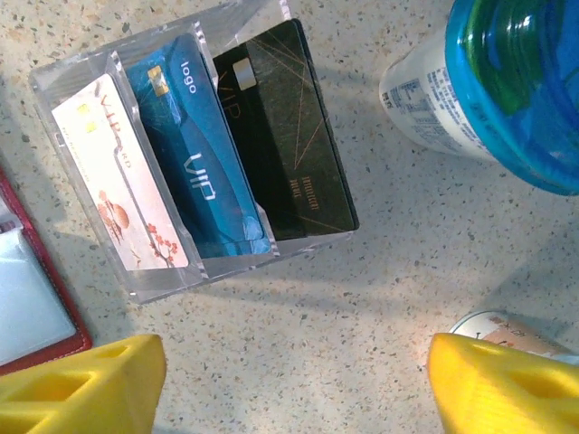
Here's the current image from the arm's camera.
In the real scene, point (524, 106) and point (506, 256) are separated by 17.4 centimeters, point to point.
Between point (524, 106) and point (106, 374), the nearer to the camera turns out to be point (106, 374).
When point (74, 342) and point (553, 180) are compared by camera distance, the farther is point (74, 342).
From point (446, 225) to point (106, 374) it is 22.2 centimeters.
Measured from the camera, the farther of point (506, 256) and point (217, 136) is point (506, 256).
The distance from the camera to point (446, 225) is 23.8 centimeters.
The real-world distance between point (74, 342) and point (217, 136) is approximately 14.2 centimeters.
